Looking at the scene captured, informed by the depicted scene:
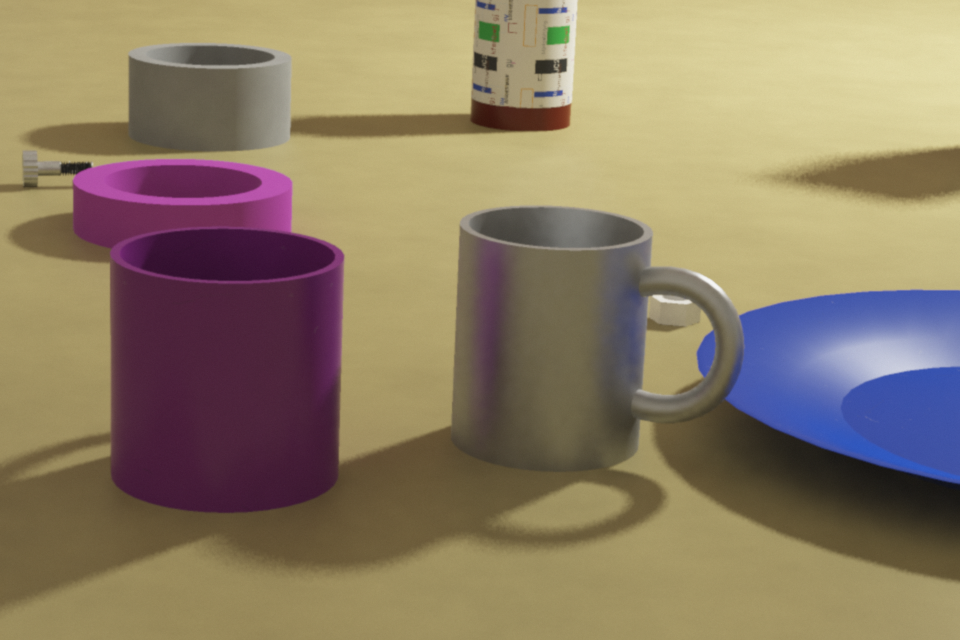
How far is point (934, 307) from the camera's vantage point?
0.903m

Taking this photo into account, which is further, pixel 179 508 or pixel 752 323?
pixel 752 323

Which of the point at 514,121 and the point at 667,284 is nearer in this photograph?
the point at 667,284

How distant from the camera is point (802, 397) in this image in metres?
0.802

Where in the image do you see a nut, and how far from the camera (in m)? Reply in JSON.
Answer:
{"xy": [673, 311], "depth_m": 0.920}

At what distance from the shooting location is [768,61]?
5.462 feet

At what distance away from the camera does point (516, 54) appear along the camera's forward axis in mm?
1326

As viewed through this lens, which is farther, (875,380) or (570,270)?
(875,380)

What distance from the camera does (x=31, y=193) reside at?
1.113 m

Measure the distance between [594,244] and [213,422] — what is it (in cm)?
17.0

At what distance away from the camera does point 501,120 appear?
1.340 m

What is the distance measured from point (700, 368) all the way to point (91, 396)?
0.735 feet

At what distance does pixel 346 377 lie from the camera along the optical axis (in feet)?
2.725

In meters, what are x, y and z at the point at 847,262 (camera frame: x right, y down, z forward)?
(0.178, -0.028, 1.046)

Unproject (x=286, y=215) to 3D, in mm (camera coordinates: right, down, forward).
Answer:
(-93, -50, 1038)

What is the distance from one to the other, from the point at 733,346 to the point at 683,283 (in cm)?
2.7

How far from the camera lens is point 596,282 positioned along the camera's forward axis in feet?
2.367

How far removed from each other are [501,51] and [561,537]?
0.691 m
